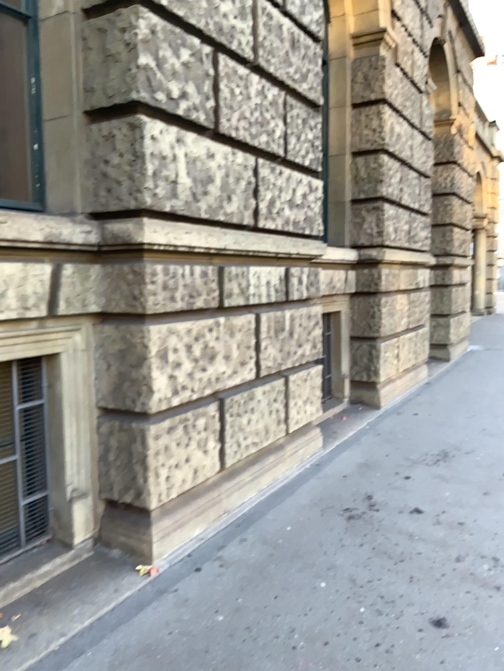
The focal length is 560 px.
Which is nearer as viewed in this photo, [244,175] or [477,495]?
[244,175]

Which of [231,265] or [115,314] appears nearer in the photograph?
[115,314]

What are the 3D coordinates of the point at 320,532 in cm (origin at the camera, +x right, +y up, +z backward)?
(41, -119, -329)

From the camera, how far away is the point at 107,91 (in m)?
2.80

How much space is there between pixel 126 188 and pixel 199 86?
0.78 m

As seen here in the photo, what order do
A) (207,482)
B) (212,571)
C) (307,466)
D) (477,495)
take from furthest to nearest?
(307,466) → (477,495) → (207,482) → (212,571)

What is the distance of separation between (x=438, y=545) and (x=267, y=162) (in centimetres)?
261

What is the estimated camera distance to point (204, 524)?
3.29 meters

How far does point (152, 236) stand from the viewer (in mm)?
2855

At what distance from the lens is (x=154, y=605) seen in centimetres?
256

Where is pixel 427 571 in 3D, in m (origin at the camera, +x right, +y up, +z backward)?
(0.90, -1.24, -2.87)

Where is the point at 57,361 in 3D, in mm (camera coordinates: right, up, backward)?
(-974, -170, -2836)

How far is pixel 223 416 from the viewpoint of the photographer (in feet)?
11.4

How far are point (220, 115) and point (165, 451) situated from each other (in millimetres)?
1952

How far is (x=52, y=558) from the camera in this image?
9.01ft

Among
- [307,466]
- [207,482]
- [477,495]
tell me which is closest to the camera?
[207,482]

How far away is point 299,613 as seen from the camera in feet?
8.25

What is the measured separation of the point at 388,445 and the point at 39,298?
3345mm

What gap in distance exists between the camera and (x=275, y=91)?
389cm

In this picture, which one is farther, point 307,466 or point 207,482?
point 307,466

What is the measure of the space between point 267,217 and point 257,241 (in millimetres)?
236

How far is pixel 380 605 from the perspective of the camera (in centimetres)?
257

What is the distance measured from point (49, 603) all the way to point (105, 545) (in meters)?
0.48
